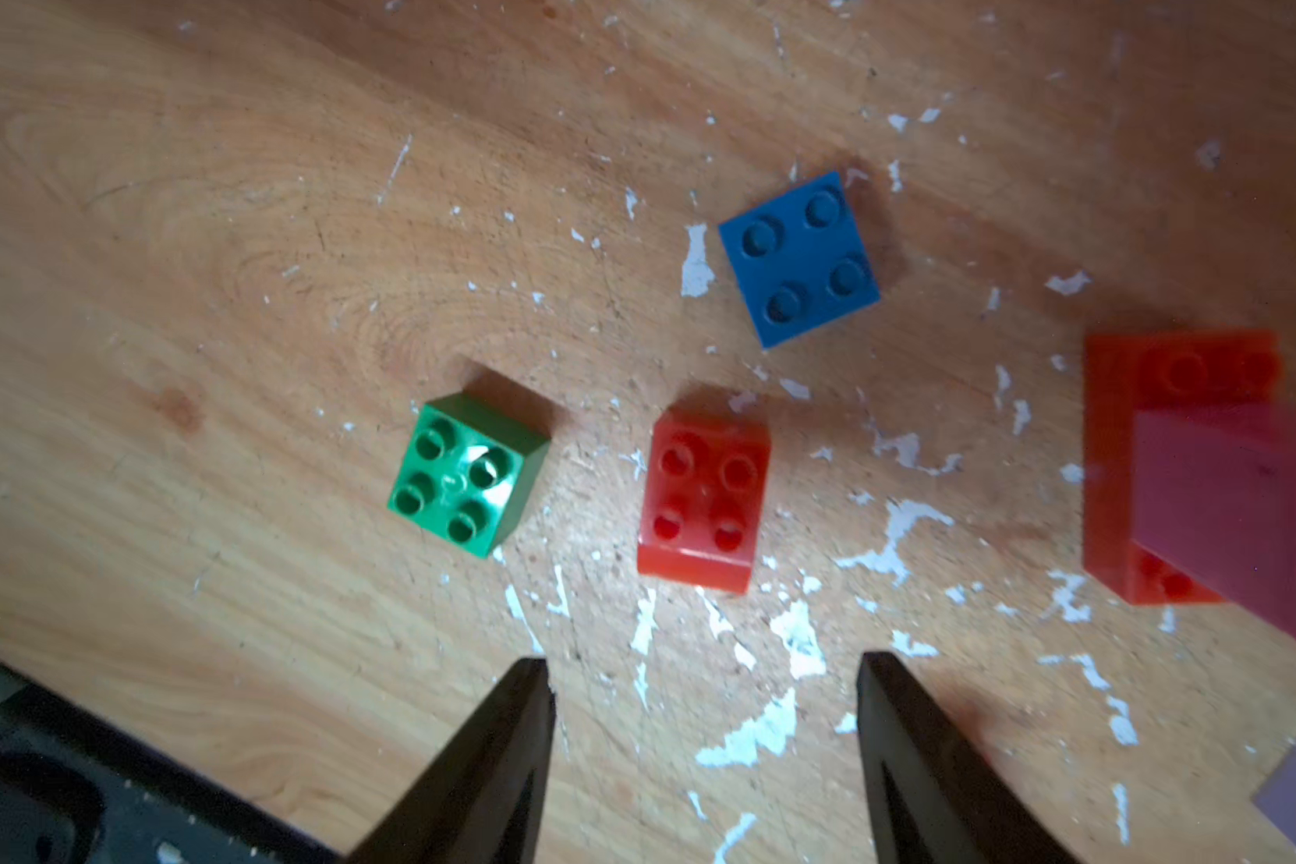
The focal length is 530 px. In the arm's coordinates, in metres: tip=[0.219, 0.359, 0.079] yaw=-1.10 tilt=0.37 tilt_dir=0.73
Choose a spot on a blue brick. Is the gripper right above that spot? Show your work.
Blue brick: at (800, 258)
Where the gripper would land: (725, 564)
Gap right in the image: about 0.018 m
Gap up in the image: about 0.076 m
Image right, in the arm's axes = (cos(yaw), sin(yaw)) = (cos(-1.10), sin(-1.10)) = (0.454, -0.891)
Image up, in the arm's axes = (-sin(yaw), cos(yaw)) = (0.891, 0.454)
Move = gap right * image right + gap up * image up = 0.018 * (0.454, -0.891) + 0.076 * (0.891, 0.454) = (0.076, 0.018) m
New position = tip + move = (0.219, 0.359) + (0.076, 0.018) = (0.295, 0.377) m
Distance to move = sqrt(0.076^2 + 0.018^2) = 0.078 m
Lined up (within 0.02 m)? 0.078 >= 0.02, so no
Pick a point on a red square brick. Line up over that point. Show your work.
Red square brick: at (706, 496)
Where the gripper would land: (725, 564)
Gap right in the image: about -0.005 m
Gap up in the image: about 0.018 m
Image right, in the arm's axes = (cos(yaw), sin(yaw)) = (cos(-1.10), sin(-1.10)) = (0.454, -0.891)
Image up, in the arm's axes = (-sin(yaw), cos(yaw)) = (0.891, 0.454)
Move = gap right * image right + gap up * image up = -0.005 * (0.454, -0.891) + 0.018 * (0.891, 0.454) = (0.014, 0.013) m
New position = tip + move = (0.219, 0.359) + (0.014, 0.013) = (0.233, 0.372) m
Distance to move = sqrt(0.014^2 + 0.013^2) = 0.019 m
Lined up to begin with (within 0.02 m)? 0.019 < 0.02, so yes
